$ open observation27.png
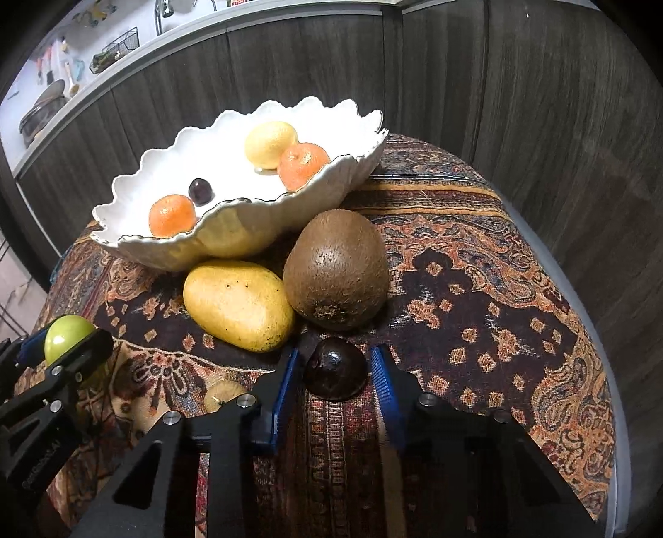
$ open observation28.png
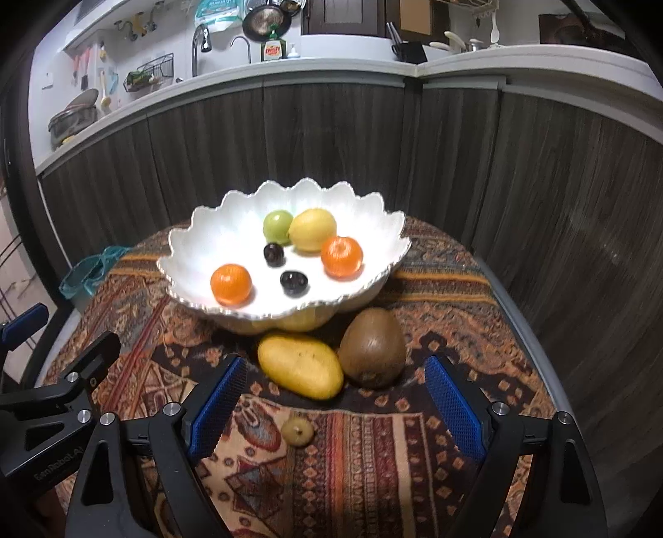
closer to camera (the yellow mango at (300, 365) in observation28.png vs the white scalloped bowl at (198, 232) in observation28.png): The yellow mango
